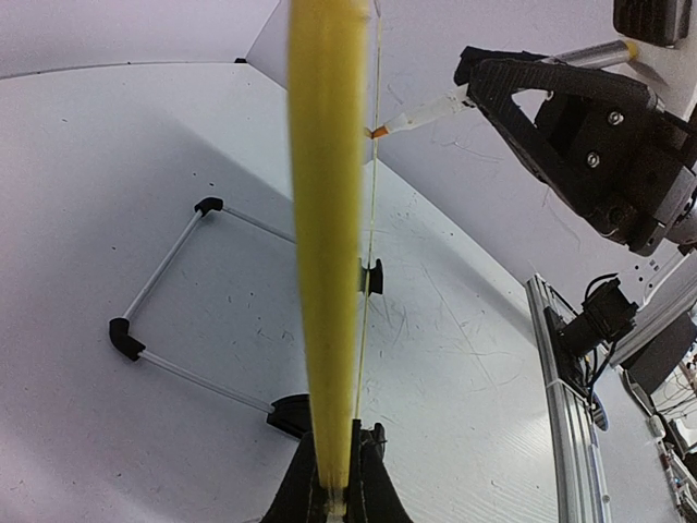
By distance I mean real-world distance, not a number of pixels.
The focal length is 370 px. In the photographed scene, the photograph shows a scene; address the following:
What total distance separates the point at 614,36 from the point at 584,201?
0.64m

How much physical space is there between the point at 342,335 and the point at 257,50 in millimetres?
831

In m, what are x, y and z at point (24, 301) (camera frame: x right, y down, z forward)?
(-0.178, 0.026, 0.156)

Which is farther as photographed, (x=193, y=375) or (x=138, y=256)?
(x=138, y=256)

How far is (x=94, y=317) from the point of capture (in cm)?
18.1

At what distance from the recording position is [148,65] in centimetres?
43.6

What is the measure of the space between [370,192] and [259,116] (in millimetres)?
202

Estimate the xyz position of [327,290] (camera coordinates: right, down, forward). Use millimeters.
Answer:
(-1, 4, 44)

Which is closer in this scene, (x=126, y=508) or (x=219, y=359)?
(x=126, y=508)

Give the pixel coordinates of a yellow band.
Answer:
(326, 272)

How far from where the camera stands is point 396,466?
0.740ft

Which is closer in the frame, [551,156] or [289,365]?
[551,156]

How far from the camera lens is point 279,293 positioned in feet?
0.94

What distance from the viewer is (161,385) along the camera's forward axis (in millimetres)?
180

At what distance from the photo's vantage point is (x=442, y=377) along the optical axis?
12.83 inches

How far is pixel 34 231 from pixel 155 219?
3.80 inches

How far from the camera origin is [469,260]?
22.99 inches

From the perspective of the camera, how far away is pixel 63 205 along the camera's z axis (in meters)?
0.21
